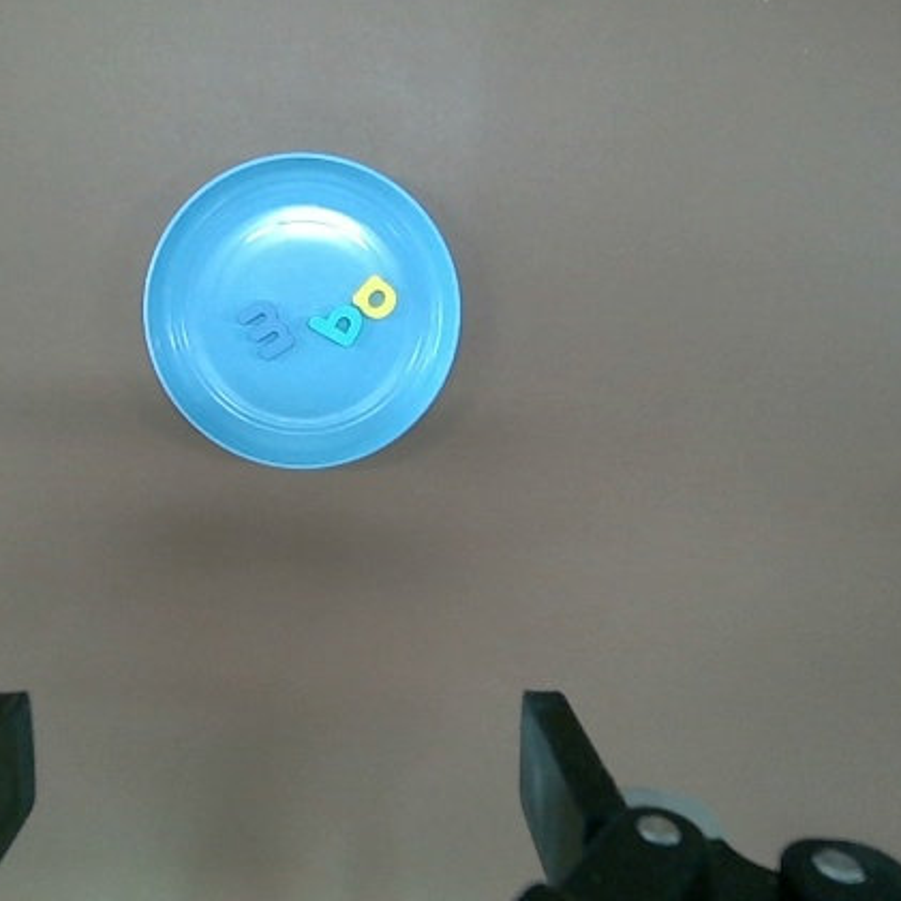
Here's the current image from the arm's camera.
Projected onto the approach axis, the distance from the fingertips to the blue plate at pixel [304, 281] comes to 0.380 m.
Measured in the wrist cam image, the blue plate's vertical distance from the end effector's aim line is 0.103 m up.
